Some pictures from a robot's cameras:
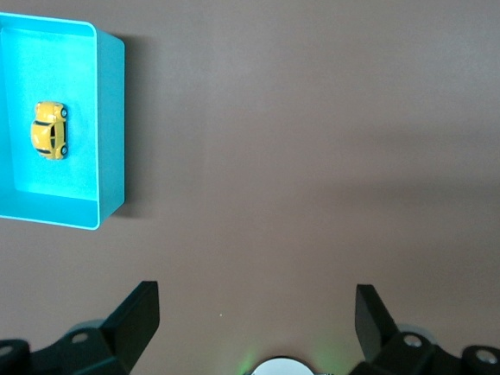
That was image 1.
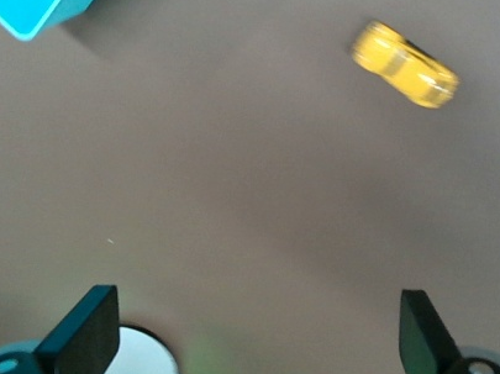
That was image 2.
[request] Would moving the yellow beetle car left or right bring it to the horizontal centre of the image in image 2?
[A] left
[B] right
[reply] A
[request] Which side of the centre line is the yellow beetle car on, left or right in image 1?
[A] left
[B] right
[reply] A
